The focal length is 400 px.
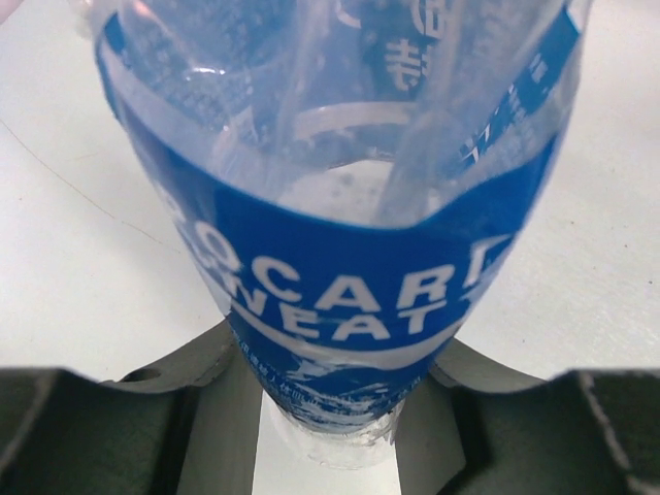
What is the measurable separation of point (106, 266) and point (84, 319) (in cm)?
4.4

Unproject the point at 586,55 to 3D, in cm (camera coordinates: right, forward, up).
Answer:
(18.4, 29.0, 14.2)

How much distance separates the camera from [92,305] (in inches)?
12.44

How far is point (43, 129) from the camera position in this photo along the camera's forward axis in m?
0.377

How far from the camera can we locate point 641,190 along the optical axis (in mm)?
259

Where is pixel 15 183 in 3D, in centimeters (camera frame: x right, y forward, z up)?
(-29.1, 36.6, 6.2)

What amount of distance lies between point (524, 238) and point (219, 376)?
24.1cm

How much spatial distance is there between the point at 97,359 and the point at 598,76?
422 mm

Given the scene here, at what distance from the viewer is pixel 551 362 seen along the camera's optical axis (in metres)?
0.243

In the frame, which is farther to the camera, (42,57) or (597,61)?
(42,57)

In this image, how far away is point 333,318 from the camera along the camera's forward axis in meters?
0.041

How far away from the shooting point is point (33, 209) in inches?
13.94

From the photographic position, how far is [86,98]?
37.6cm

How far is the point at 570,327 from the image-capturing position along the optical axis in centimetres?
24.6

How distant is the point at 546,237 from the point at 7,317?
1.373 feet

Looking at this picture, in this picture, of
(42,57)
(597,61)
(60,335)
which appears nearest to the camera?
(597,61)

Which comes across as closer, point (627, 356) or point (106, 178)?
point (627, 356)

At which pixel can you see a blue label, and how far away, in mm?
(340, 299), 39 mm
